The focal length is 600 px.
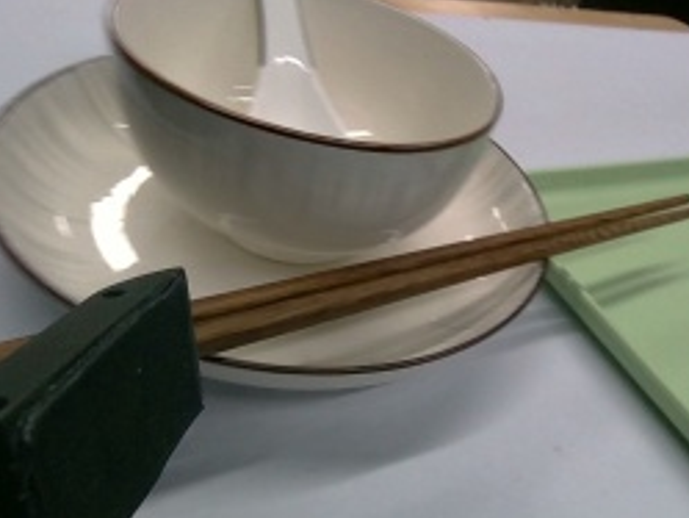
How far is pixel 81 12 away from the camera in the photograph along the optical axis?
35.3 centimetres

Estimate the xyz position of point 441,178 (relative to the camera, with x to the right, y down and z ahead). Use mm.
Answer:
(28, -23, 168)

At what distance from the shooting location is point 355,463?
0.17 m

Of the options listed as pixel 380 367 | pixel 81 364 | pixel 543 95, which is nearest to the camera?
pixel 81 364

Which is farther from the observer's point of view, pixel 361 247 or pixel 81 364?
pixel 361 247

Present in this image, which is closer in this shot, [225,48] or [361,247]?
[361,247]

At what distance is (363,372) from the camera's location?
14.8cm

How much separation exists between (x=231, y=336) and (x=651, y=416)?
144mm

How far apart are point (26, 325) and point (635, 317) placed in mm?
214

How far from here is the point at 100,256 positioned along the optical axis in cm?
19.8

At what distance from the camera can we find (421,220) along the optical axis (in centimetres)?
18.4

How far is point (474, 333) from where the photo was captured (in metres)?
0.17

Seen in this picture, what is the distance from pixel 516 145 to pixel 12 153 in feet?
0.77

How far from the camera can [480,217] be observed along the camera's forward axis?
23.6 cm

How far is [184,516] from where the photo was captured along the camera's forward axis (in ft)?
0.50

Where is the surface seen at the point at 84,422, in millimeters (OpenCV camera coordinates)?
(-26, 17, 65)

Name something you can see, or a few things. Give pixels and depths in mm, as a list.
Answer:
- bowl (302, 189): 156 mm
- chopsticks (441, 261): 181 mm
- plate (92, 203): 209 mm

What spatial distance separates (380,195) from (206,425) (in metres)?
0.08
